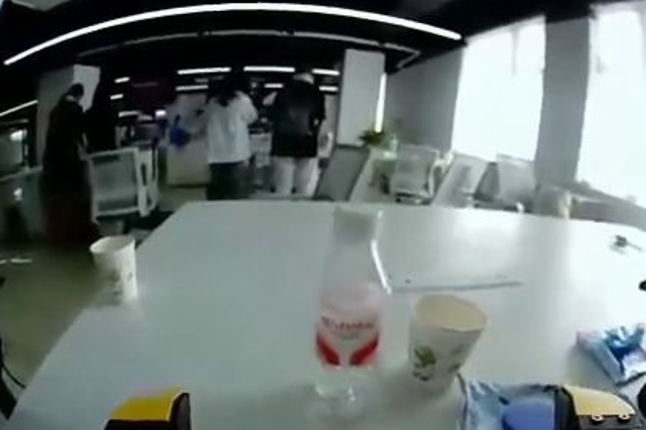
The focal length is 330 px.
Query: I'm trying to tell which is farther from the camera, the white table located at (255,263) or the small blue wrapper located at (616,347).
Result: white table
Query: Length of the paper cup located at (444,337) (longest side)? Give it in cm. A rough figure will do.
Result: 9
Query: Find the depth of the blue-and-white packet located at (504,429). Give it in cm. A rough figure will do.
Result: 24
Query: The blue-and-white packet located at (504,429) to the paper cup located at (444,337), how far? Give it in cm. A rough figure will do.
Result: 11
